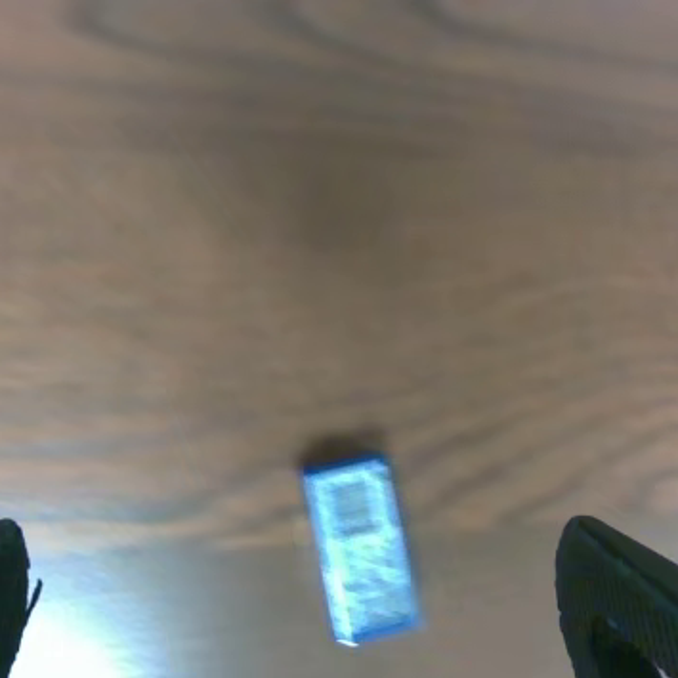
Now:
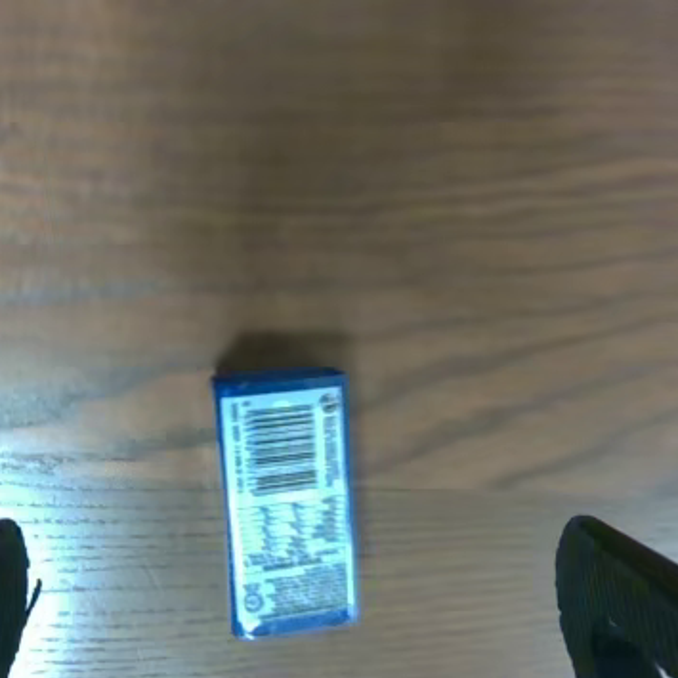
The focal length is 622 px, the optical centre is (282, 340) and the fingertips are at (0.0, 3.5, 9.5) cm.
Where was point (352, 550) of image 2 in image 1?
[411, 575]
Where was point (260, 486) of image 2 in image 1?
[342, 534]
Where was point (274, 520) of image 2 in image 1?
[355, 558]
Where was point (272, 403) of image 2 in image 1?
[341, 480]
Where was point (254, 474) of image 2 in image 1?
[337, 526]
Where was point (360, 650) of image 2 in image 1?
[427, 647]
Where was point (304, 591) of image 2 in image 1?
[385, 607]
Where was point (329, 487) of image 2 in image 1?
[388, 532]
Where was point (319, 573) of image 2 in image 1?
[393, 593]
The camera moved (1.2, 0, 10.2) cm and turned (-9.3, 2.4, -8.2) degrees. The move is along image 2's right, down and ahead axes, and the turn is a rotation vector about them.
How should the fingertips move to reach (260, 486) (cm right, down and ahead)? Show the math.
In image 1: (342, 534)
Lens distortion: small
Corrected for the turn = (342, 534) rotated by (9.3, -2.4, 8.2) degrees = (294, 432)
Disparity in y = 432 - 486 = -54 px
Pixels from centre = 432 - 340 = 92 px
Depth = (focal length * move down - pixels from centre * move ahead) / disparity = (622 * 0 - 92 * 10.2) / (-54) = (0 - 938.4) / (-54) = -938.4 / (-54) = 17.4 cm
Right of the camera = (x - centre x) * depth / focal length = (260 - 282) * 17.4 / 622 = -0.6 cm
Down from the camera = (y - centre y) * depth / focal length = (486 - 340) * 17.4 / 622 = 4.1 cm
From the fingertips = (right, down, depth) - fingertips = (-0.6, 4.1, 17.4) - (0.0, 3.5, 9.5) = (-0.6, 0.6, 7.9) cm
Between the fingers? no
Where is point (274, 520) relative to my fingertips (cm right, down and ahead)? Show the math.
In image 1: (355, 558)
Lens distortion: small
Corrected for the turn = (355, 558) rotated by (9.3, -2.4, 8.2) degrees = (303, 456)
Disparity in y = 456 - 520 = -64 px
Pixels from centre = 456 - 340 = 116 px
Depth = (focal length * move down - pixels from centre * move ahead) / disparity = (622 * 0 - 116 * 10.2) / (-64) = (0 - 1183.2) / (-64) = -1183.2 / (-64) = 18.5 cm
Right of the camera = (x - centre x) * depth / focal length = (274 - 282) * 18.5 / 622 = -0.2 cm
Down from the camera = (y - centre y) * depth / focal length = (520 - 340) * 18.5 / 622 = 5.4 cm
From the fingertips = (right, down, depth) - fingertips = (-0.2, 5.4, 18.5) - (0.0, 3.5, 9.5) = (-0.2, 1.9, 9.0) cm
Between the fingers? no
